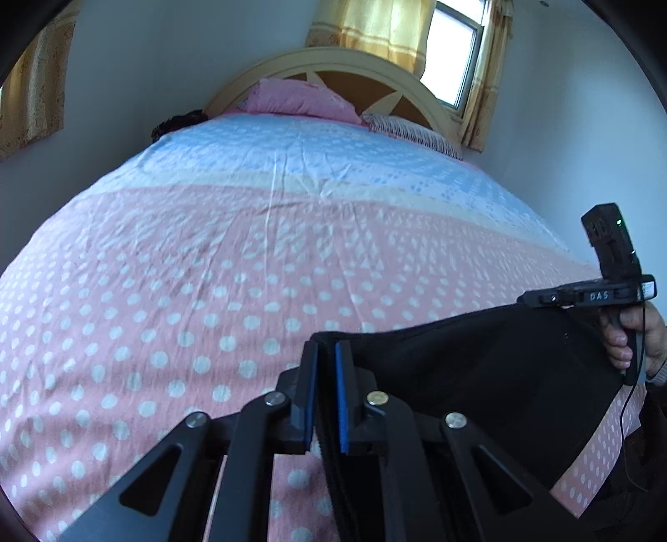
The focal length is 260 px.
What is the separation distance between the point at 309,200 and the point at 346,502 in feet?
0.956

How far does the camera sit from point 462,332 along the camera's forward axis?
0.164 meters

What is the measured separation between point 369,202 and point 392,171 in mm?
218

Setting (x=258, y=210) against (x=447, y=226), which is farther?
(x=447, y=226)

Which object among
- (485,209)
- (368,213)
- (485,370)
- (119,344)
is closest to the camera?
(119,344)

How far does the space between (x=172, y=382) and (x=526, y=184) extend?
254.0cm

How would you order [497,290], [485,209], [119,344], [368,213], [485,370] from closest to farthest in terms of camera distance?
[119,344]
[485,370]
[497,290]
[368,213]
[485,209]

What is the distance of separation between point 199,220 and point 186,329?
13.0cm

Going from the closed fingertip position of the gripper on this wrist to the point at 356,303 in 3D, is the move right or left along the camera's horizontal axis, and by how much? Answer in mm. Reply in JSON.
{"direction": "right", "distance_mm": 21}

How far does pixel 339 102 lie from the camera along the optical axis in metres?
1.095

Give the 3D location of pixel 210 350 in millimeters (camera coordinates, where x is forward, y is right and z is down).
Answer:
(124, -62, 35)

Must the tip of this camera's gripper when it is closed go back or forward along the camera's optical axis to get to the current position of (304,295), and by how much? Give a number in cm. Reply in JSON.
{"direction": "forward", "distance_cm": 4.1}

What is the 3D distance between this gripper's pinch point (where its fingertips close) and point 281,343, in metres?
0.026

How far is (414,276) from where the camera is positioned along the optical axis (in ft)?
0.721

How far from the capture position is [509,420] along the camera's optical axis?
0.366 feet

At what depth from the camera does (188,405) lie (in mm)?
98

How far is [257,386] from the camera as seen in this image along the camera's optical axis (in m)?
0.117

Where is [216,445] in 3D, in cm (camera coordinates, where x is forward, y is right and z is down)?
(6.0, -3.3, 4.8)

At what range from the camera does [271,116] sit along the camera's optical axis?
939 mm

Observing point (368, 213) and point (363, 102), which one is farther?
point (363, 102)

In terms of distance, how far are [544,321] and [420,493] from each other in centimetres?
26.1

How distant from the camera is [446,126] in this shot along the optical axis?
150.8 cm

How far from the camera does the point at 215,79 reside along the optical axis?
116.7 centimetres

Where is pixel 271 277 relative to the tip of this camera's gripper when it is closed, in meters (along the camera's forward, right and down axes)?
(0.049, -0.039, -0.040)

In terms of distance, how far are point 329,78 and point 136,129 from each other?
1.340m

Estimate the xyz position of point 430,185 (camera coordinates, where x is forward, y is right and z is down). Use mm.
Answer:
(479, 218, -211)

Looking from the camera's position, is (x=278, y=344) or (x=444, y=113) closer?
(x=278, y=344)
